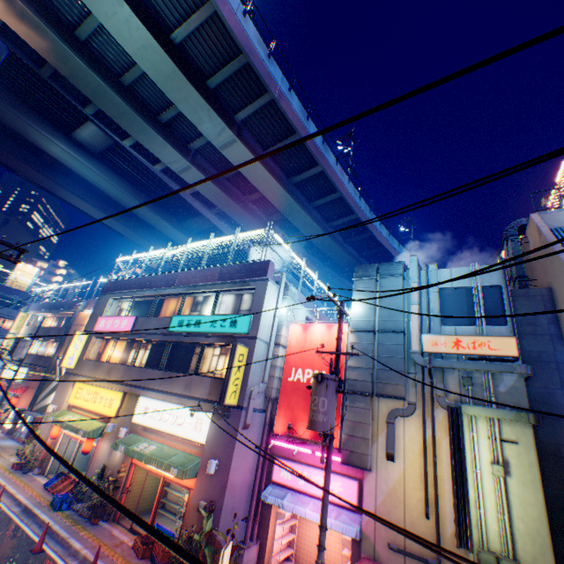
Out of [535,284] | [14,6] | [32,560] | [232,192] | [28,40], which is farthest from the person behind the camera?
[232,192]

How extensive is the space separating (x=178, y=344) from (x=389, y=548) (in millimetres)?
12975

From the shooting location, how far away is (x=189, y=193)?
29.5 meters

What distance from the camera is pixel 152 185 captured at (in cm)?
3162

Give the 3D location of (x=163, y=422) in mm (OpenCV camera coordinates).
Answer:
(-5783, 6857, 13758)

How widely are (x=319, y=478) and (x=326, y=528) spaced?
11.3 ft

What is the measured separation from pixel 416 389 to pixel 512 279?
965cm

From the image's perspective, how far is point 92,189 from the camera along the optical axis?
33812 millimetres

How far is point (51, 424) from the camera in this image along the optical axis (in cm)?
1820

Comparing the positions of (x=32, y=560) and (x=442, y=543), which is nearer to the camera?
(x=442, y=543)

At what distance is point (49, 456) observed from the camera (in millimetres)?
17359

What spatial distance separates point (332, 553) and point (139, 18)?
27.0 meters

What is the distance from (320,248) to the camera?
106ft

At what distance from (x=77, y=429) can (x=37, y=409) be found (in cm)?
1387

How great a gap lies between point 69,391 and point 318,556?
61.7 feet

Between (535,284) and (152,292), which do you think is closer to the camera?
(535,284)

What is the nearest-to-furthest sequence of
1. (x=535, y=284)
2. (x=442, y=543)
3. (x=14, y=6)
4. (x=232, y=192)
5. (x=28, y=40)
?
(x=442, y=543) → (x=535, y=284) → (x=14, y=6) → (x=28, y=40) → (x=232, y=192)

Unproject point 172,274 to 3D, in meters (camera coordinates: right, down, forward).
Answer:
(-7.22, -0.49, 18.56)

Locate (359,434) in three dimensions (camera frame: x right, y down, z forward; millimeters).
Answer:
(2860, 5639, 10461)

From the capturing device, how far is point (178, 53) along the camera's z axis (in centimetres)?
1677

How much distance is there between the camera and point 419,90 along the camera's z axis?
1967mm

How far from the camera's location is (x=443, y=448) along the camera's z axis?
31.0 feet

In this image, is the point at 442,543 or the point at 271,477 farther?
the point at 271,477
